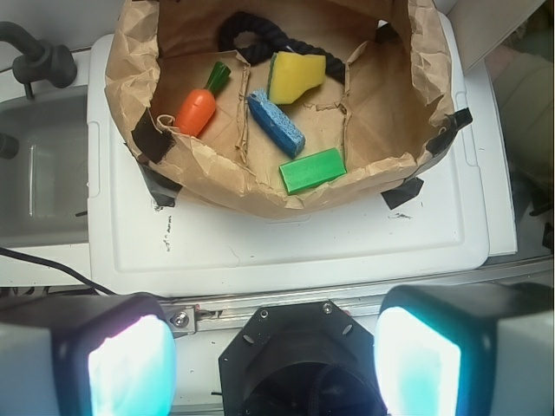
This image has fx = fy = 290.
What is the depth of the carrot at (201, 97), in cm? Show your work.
Real span ≈ 2.8 cm
Edge pixels: (191, 91), (215, 105)
Span in pixels = √((215 − 191)² + (105 − 91)²) = 28 px
Distance = focal length × real span / span in pixels = 290 × 2.8 / 28 = 29.0 cm
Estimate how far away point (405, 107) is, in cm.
29.1
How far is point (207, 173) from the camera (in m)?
0.175
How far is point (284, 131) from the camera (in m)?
0.274
